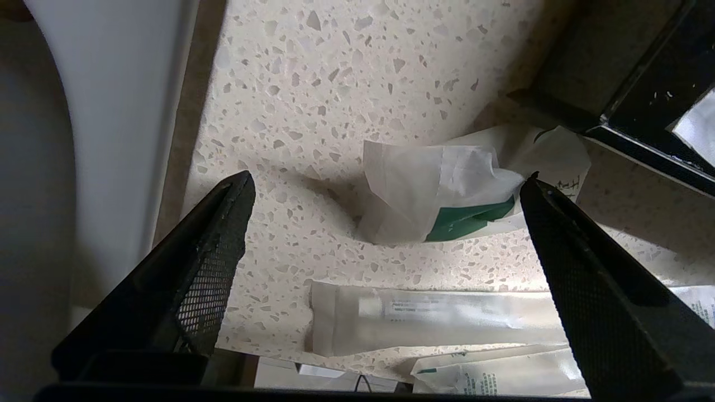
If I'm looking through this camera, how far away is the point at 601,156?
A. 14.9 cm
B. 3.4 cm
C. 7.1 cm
A
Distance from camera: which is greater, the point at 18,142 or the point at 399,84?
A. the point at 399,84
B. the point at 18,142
B
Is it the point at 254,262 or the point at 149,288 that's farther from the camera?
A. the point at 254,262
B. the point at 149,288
A
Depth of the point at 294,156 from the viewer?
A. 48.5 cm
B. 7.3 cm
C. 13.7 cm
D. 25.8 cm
C
